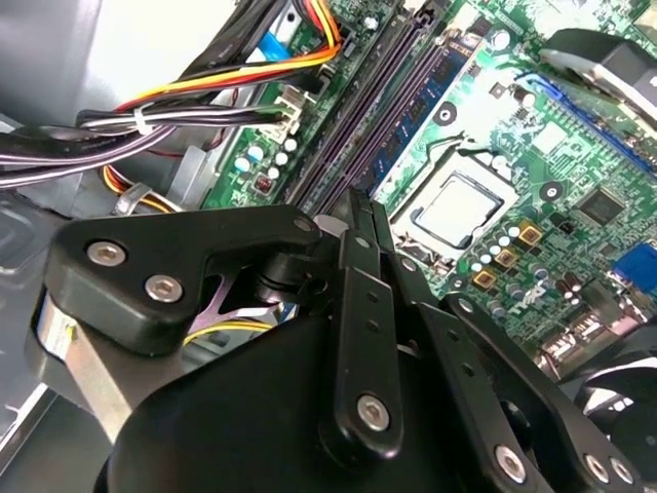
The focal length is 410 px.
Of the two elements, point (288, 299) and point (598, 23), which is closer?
point (288, 299)

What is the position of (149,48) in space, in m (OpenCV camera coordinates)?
(-0.090, -0.099, 0.205)

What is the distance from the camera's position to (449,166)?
0.681 feet

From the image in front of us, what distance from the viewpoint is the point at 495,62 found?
185 millimetres

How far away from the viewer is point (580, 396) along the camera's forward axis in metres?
0.22

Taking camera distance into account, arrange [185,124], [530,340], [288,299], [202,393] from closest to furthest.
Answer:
[202,393]
[288,299]
[185,124]
[530,340]

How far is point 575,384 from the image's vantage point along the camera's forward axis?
0.718 feet

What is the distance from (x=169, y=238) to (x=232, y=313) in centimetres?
3.0

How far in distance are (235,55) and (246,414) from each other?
126mm

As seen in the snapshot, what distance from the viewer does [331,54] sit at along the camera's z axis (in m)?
0.16

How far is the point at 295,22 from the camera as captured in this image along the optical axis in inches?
7.25

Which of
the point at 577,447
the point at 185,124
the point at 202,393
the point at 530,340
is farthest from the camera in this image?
the point at 530,340

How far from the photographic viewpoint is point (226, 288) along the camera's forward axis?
0.340 feet

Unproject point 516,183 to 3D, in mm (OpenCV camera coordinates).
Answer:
(101, -32, 216)

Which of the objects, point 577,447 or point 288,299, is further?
point 288,299

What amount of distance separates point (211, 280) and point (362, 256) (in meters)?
0.04

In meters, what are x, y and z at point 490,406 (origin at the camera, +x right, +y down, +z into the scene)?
(0.032, 0.032, 0.078)

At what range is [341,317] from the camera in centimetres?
8.3

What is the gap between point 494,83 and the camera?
0.19 m

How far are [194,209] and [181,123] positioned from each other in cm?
9.3

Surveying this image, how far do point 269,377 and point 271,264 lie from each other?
43 millimetres

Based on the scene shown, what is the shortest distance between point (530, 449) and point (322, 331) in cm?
5.6

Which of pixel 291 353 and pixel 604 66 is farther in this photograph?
pixel 604 66
